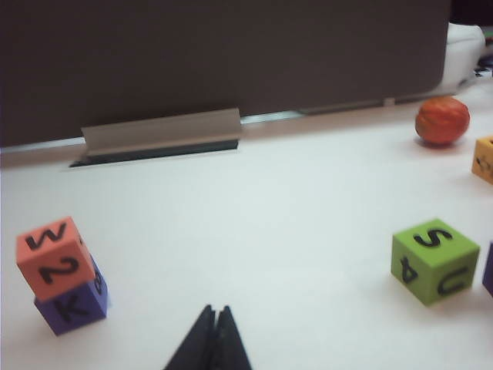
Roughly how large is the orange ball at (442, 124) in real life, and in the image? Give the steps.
Actual span ≈ 7.2 cm
Edges: (442, 96), (442, 143)
Span in the image = 143 − 96 = 47 px
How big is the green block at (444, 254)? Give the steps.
Actual span ≈ 7.5 cm
Edges: (396, 276), (473, 242)
Span in the image = √((473 − 396)² + (276 − 242)²) = 84 px
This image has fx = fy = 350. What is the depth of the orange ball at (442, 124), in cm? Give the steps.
Depth = focal length × actual span ÷ span in the image = 350 × 7.2 ÷ 47 = 53.6 cm
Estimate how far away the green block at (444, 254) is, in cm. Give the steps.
Depth = focal length × actual span ÷ span in the image = 350 × 7.5 ÷ 84 = 31.2 cm
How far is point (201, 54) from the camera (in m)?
0.716
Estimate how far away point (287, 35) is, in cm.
68.2
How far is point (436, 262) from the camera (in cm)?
29.2
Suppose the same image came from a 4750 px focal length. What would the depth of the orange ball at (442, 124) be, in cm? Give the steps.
Depth = focal length × actual span ÷ span in the image = 4750 × 7.2 ÷ 47 = 727.7 cm
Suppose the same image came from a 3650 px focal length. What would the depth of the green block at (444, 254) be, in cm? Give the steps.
Depth = focal length × actual span ÷ span in the image = 3650 × 7.5 ÷ 84 = 325.9 cm
